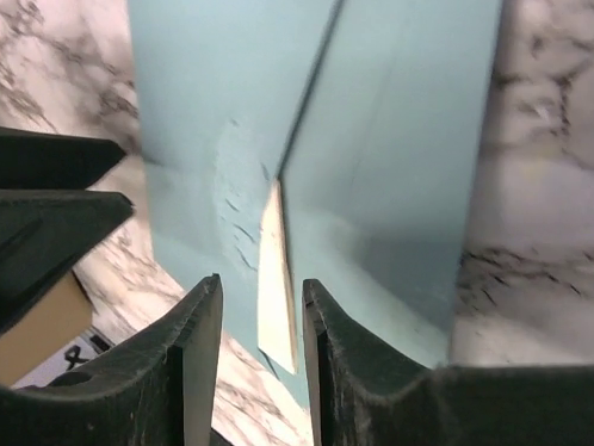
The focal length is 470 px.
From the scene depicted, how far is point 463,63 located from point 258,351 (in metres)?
0.197

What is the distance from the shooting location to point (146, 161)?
23.5 cm

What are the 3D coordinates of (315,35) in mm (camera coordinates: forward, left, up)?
(127, -5, 51)

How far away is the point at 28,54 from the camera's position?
0.277 m

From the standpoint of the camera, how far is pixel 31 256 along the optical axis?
0.187 meters

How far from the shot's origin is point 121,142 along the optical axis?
24.7cm

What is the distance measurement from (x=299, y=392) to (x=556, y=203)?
0.181 meters

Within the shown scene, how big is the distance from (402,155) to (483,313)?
5.1 centimetres

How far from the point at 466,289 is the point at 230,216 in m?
0.106

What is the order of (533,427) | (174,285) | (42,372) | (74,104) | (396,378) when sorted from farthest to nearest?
(42,372)
(174,285)
(74,104)
(396,378)
(533,427)

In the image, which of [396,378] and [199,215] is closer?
[396,378]

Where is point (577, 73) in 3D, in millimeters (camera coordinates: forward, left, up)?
(90, -53, 28)

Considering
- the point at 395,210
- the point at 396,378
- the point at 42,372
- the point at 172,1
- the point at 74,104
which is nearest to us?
the point at 396,378

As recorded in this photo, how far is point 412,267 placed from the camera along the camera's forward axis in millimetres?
146

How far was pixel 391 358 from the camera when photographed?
83mm

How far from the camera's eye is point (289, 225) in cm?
17.9

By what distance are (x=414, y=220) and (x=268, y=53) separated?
0.217ft

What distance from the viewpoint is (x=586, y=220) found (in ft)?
0.337

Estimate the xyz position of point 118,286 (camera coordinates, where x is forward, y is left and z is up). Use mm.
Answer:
(401, 155, -56)

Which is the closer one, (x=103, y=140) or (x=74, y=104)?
(x=103, y=140)

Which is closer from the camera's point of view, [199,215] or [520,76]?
[520,76]

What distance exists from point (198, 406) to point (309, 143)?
0.084 metres

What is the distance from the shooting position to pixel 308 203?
16.5 cm
